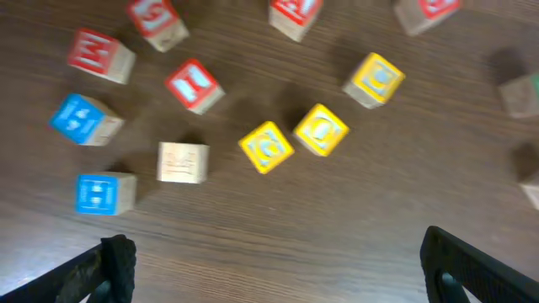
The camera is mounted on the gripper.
With columns numbered from the right edge, is the column shift that would bring the small cube seen at 376,78 to the centre negative or positive?
Answer: positive
If the pale-wood cube seen at 182,165 had to be moved to sit on the centre marker, should it go left or right?
Answer: right
Tap the pale-wood cube seen at 182,165 on its side nearest the small cube seen at 376,78. Does it scoot left or right as the camera sees it?
Answer: left
If y increases upward from the bottom of the image, is the y of the small cube seen at 376,78 minus the y of the yellow cube seen at 321,130 positive or negative?
Answer: positive
